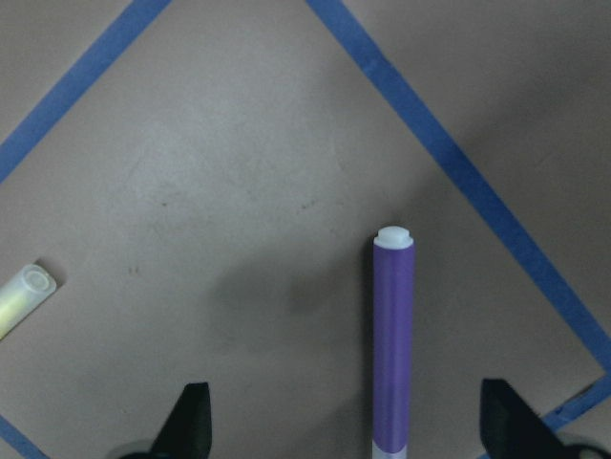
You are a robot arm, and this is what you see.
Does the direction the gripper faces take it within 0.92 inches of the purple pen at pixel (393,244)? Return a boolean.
false
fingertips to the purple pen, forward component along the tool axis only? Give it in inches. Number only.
0.8
